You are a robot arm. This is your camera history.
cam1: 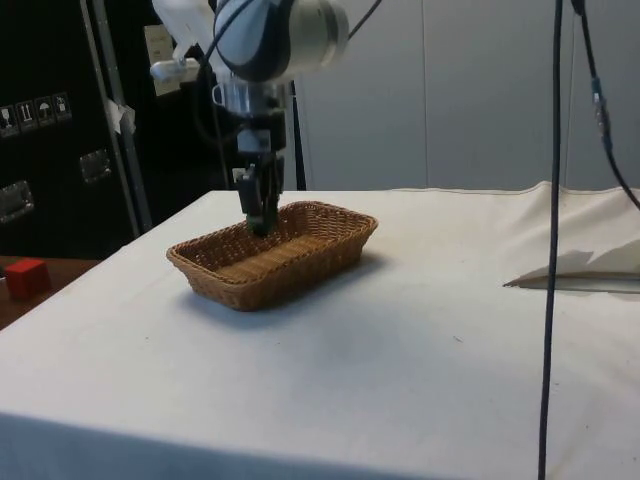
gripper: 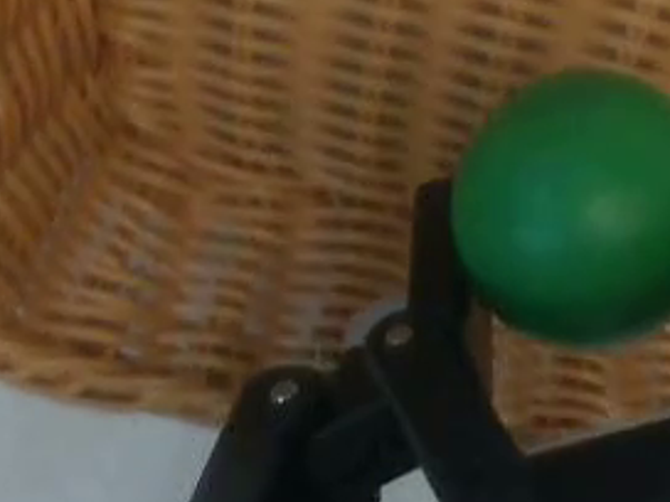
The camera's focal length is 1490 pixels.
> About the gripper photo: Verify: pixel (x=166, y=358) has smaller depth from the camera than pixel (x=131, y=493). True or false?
True.
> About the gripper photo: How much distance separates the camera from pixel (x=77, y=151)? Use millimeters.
326 mm.
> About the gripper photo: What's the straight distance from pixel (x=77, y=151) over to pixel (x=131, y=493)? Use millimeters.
118 mm.
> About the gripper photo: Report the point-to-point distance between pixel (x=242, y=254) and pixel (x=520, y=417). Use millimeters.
70 mm.
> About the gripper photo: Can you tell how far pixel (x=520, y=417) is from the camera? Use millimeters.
314 mm.
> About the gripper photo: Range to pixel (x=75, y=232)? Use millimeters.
323 mm.
